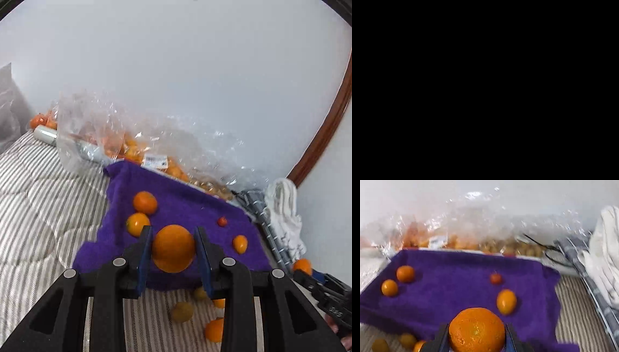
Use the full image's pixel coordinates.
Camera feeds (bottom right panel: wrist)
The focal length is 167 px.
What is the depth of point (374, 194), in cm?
47.1
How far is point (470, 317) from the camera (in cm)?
10.8
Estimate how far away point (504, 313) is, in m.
0.264
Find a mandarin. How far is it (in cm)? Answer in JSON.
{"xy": [476, 335], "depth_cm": 10.0}
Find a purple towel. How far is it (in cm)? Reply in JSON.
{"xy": [451, 296], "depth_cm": 30.9}
